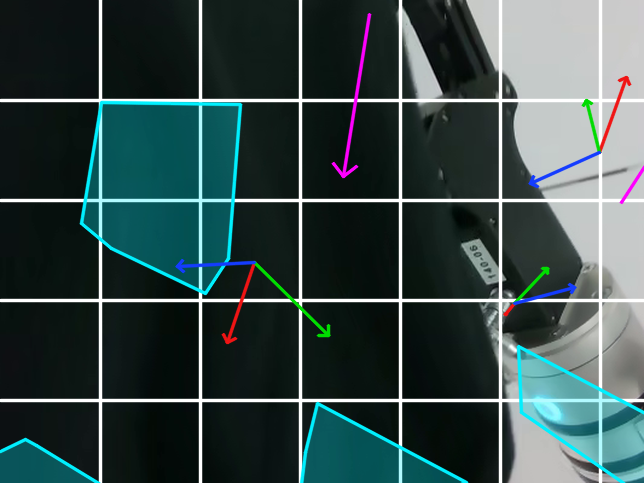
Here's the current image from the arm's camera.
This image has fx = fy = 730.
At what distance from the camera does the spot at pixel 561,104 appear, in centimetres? 68.4 centimeters
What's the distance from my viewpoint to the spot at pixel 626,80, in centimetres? 66.6 centimeters
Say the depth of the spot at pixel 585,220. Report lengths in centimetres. 67.4 centimeters
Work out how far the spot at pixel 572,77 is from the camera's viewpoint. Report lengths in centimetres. 68.1 centimeters
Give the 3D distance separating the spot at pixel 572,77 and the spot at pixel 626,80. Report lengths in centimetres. 4.6 centimeters
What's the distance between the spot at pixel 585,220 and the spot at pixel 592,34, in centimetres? 17.0 centimeters
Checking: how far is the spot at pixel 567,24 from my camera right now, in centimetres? 68.5 centimeters
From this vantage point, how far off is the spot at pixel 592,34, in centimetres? 67.7 centimeters
